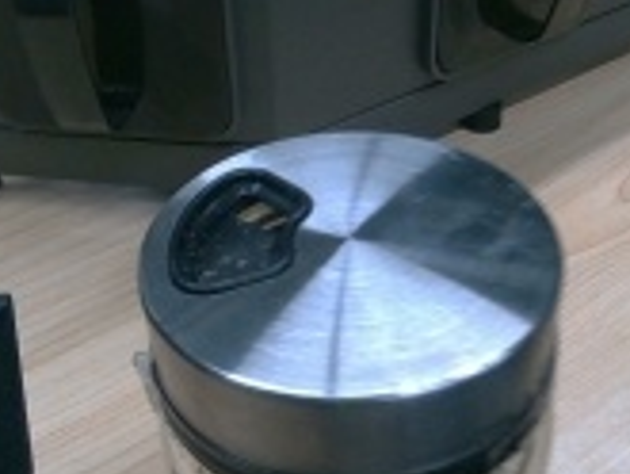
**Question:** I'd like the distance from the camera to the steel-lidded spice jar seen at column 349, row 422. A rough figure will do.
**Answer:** about 8 cm

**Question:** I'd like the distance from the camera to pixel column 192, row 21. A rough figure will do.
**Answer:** about 22 cm

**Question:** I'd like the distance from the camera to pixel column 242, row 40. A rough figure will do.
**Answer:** about 23 cm

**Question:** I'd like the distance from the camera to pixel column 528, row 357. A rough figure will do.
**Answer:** about 9 cm

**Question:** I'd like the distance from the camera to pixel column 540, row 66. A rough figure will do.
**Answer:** about 33 cm

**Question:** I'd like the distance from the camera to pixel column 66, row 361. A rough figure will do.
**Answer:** about 23 cm

